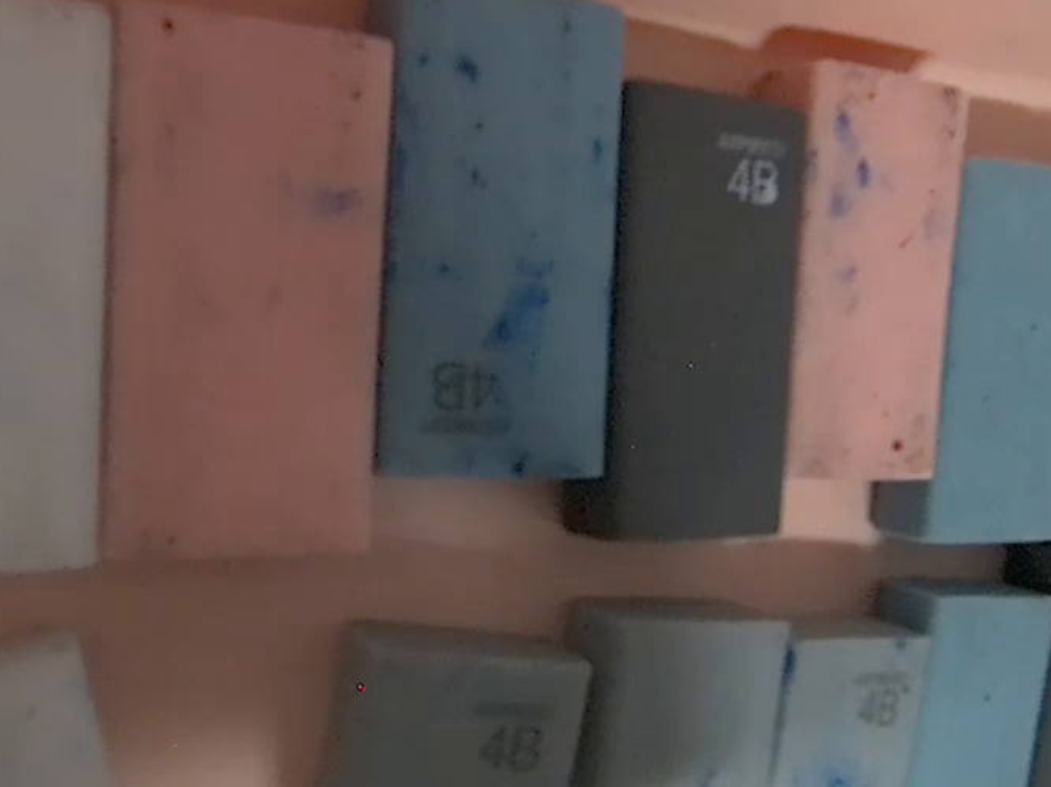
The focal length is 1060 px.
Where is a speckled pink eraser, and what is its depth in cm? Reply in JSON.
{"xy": [247, 196], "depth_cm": 9.5}
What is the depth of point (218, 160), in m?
0.094
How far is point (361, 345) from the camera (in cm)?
10.1
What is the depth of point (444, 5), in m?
0.101
